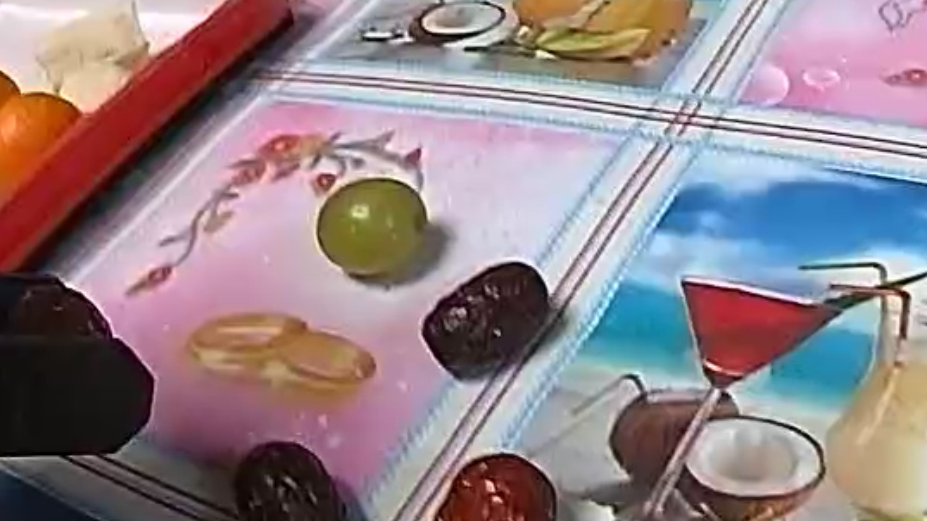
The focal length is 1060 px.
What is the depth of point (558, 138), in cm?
27.9
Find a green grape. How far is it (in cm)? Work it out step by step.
Pixel: (373, 228)
Edge pixels: (316, 228), (427, 228)
Span in the image = 427 − 316 = 111 px
Actual span ≈ 2.7 cm
Depth = focal length × actual span / span in the image = 1060 × 2.7 / 111 = 25.8 cm
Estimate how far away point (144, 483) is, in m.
0.217
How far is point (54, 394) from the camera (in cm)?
15.0
